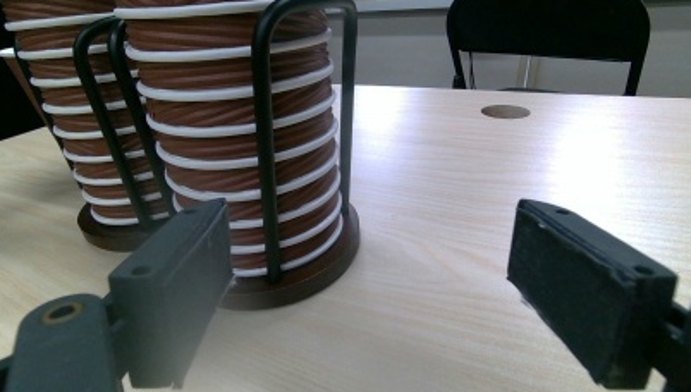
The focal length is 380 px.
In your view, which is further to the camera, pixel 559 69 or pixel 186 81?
pixel 559 69

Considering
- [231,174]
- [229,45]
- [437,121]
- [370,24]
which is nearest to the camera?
[229,45]

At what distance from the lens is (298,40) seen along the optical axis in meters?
0.142

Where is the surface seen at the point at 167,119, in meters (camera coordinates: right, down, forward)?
(-0.072, -0.031, 0.150)

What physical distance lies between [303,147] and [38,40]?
0.477 feet

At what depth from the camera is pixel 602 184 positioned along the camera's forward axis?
26.4 cm

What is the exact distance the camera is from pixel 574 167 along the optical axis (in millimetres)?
288

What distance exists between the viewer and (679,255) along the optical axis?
0.197 meters

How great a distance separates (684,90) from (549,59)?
0.425 m

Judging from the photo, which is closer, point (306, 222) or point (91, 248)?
point (306, 222)

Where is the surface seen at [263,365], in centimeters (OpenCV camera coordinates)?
(-3.4, 7.0, 15.4)

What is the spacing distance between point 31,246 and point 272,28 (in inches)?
9.18

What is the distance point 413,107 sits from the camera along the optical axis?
0.442 meters

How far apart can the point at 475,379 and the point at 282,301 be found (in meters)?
0.090

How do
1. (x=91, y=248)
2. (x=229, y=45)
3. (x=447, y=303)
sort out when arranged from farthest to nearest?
(x=91, y=248)
(x=447, y=303)
(x=229, y=45)

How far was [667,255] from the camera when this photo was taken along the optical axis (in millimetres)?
198

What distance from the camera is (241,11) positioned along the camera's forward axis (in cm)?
12.5

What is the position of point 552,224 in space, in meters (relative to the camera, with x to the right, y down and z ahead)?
(0.046, 0.006, 0.083)

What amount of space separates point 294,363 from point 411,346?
50 mm

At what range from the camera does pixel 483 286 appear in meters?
0.186

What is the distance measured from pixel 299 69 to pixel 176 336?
4.37 inches

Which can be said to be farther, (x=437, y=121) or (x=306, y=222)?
(x=437, y=121)

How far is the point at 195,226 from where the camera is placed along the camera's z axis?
0.275 feet
